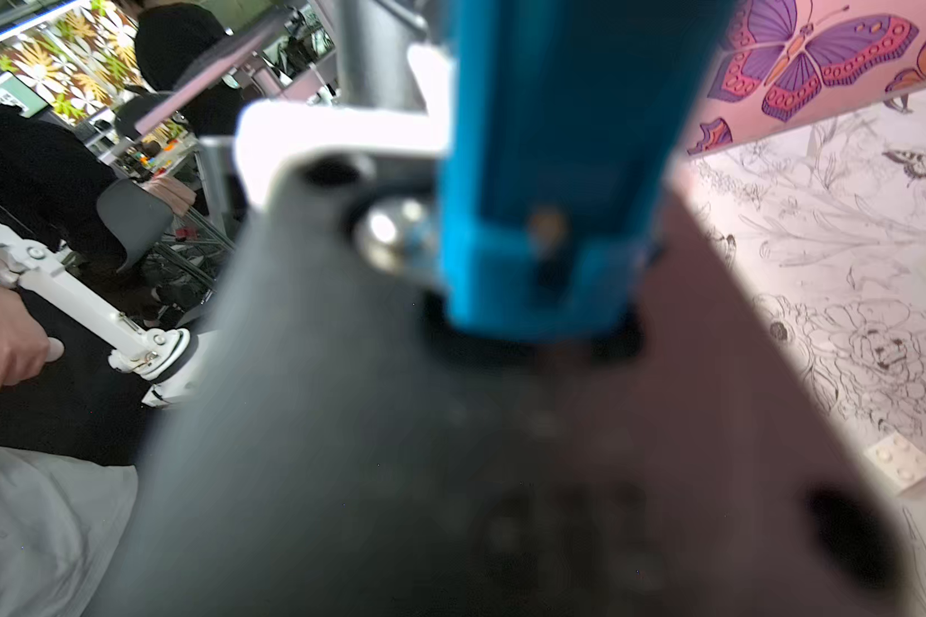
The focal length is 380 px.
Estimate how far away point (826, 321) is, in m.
0.393
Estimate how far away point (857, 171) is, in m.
0.476
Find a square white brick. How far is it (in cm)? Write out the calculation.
Pixel: (903, 466)
Opposite edges: (883, 474), (916, 447)
Apparent span = √((916 − 883)² + (474 − 447)²) = 43 px
Actual span ≈ 3.3 cm
Distance from the camera = focal length × actual span / apparent span = 380 × 3.3 / 43 = 29.2 cm
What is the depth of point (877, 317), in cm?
37.6
